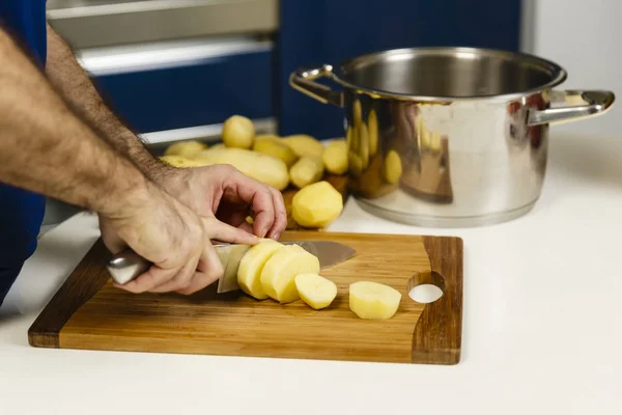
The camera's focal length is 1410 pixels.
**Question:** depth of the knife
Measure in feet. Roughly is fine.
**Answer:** 4 feet

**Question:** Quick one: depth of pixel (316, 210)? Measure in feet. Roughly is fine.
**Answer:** 5 feet

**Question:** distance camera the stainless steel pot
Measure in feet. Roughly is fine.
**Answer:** 5 feet

